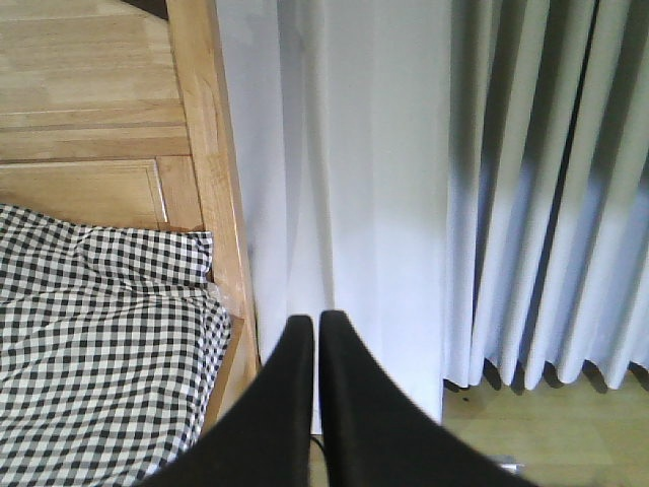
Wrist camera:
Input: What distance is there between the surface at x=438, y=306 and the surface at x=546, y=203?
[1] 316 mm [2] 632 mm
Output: [1] 316 mm
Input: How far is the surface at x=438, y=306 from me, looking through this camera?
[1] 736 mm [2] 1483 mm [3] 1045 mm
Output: [3] 1045 mm
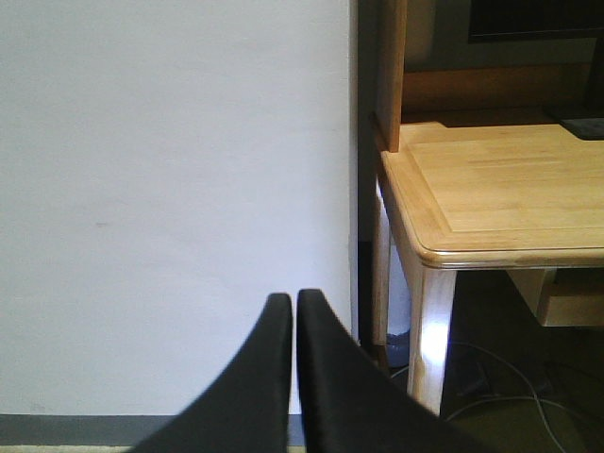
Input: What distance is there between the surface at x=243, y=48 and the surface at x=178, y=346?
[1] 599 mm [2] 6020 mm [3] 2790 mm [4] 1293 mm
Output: [1] 599 mm
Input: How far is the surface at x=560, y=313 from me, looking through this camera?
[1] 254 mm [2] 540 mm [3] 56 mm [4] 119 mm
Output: [2] 540 mm
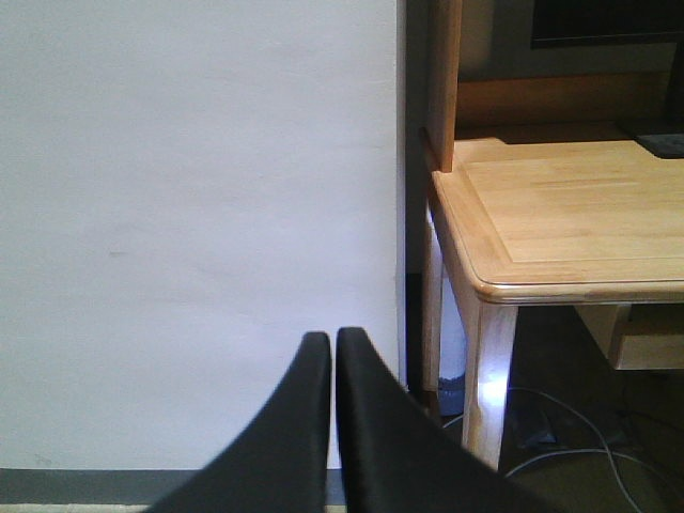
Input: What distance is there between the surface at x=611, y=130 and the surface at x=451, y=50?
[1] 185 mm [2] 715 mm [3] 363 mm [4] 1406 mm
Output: [3] 363 mm
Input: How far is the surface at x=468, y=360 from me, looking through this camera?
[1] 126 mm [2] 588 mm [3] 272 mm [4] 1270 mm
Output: [2] 588 mm
